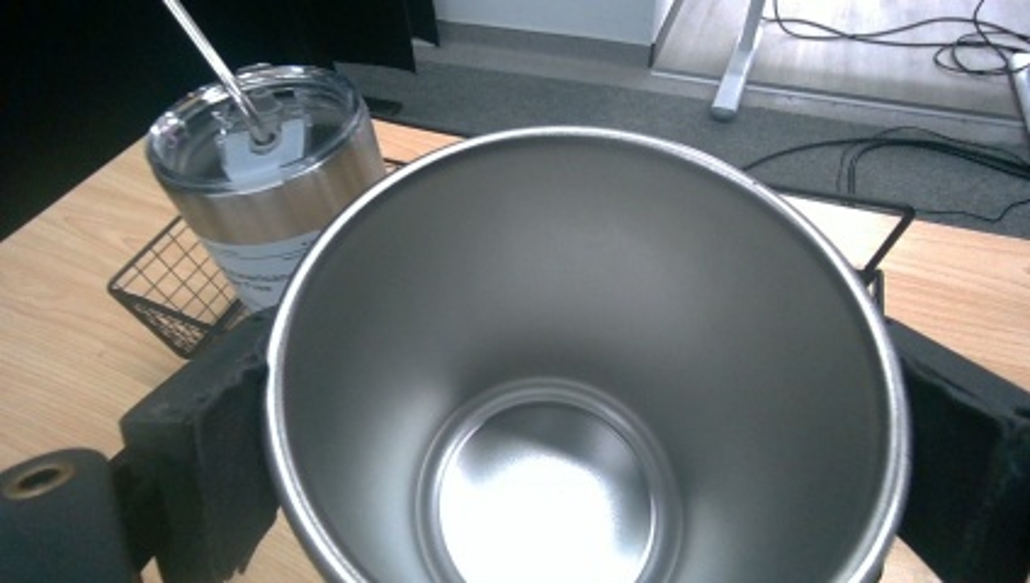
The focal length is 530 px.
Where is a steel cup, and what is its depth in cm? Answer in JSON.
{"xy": [584, 365], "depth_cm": 11.2}
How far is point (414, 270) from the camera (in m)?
0.091
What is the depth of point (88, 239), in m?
0.431
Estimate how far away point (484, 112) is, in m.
1.608
